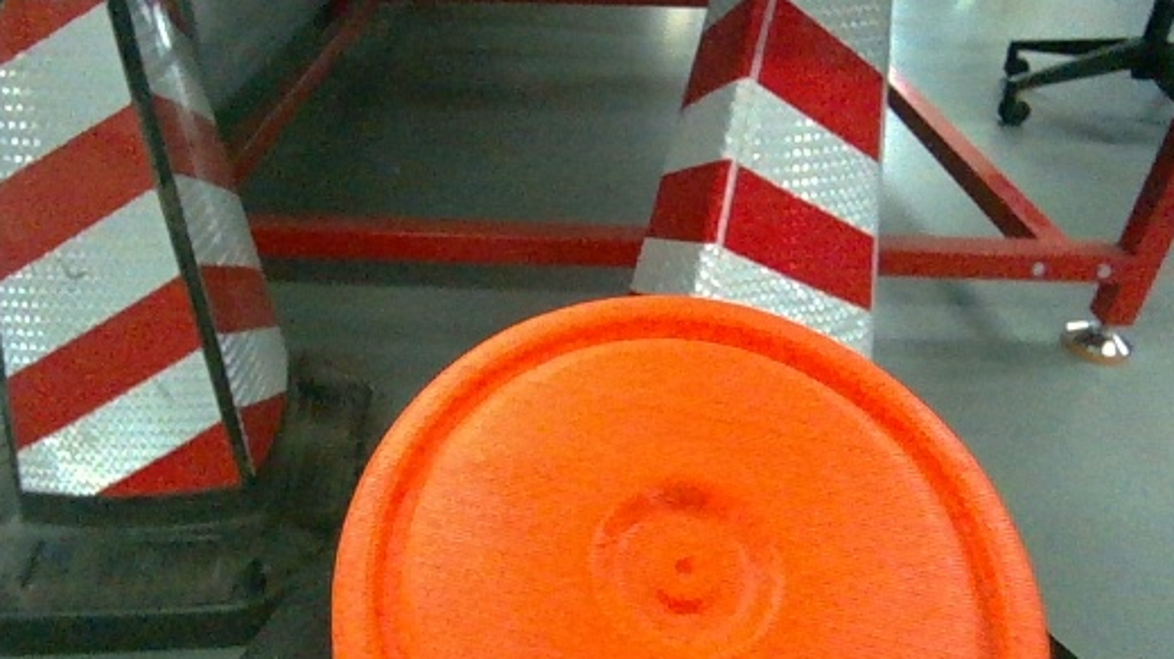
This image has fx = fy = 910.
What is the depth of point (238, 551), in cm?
77.1
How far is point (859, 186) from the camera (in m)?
0.72
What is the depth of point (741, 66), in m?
0.68
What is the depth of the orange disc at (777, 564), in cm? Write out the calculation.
Actual size ≈ 4.9 cm
Edges: (339, 564), (1028, 564)
Size in the image = 1028 - 339 = 689 px
Distance from the camera = focal length · actual size / size in the image = 910 · 4.9 / 689 = 6.5 cm
